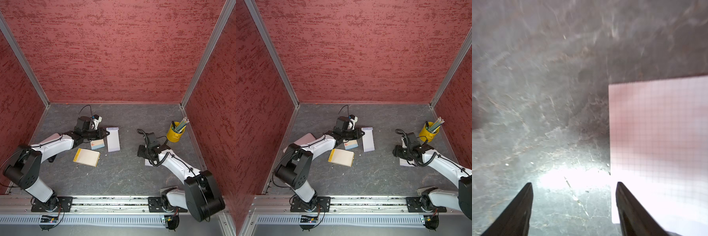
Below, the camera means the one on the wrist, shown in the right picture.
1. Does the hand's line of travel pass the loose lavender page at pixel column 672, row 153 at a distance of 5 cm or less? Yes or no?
No.
